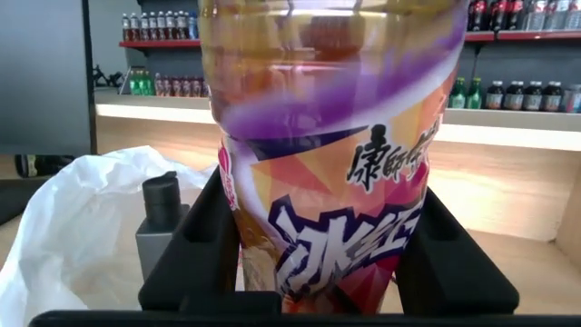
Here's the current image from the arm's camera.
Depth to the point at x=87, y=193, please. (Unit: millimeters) 272 millimeters
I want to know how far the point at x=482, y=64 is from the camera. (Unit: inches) 67.0 inches
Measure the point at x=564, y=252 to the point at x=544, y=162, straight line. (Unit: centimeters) 12.6 centimeters
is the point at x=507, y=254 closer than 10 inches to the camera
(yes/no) no
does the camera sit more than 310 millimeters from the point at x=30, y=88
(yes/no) yes
